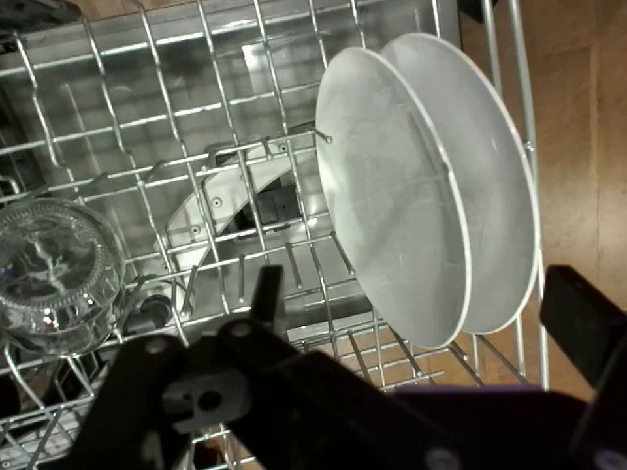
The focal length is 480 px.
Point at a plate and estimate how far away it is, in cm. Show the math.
Pixel: (392, 196)
Endpoints: (348, 48), (437, 346)
Apparent span = √((437 − 348)² + (346 − 48)²) = 311 px
Actual span ≈ 18.9 cm
Distance = focal length × actual span / apparent span = 480 × 18.9 / 311 = 29.2 cm
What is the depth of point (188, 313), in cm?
43.8
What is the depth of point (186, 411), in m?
0.112
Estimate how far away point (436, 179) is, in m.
0.250
